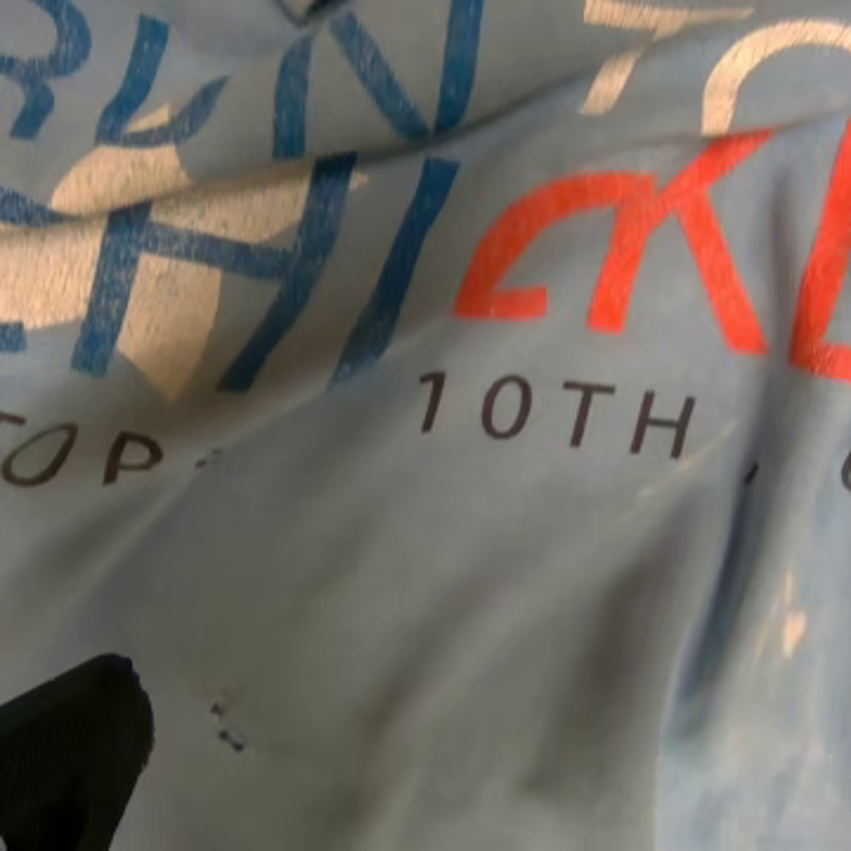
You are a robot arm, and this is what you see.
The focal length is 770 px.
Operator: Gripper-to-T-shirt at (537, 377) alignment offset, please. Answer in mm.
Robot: I'd say 6 mm right and 10 mm up.
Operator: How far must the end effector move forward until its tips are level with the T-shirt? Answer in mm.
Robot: 81 mm or so.
